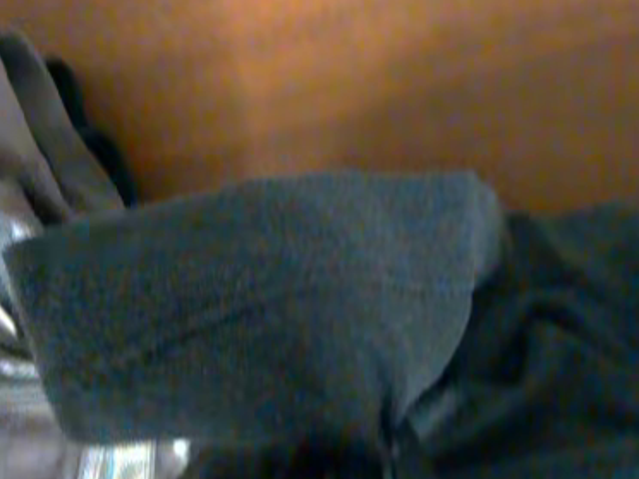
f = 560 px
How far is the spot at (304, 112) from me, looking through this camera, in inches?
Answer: 10.4 in
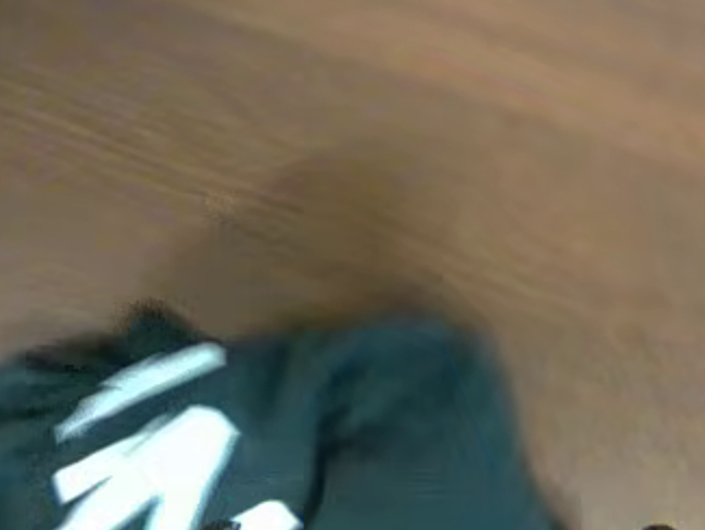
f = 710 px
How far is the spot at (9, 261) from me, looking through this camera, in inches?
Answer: 15.7 in
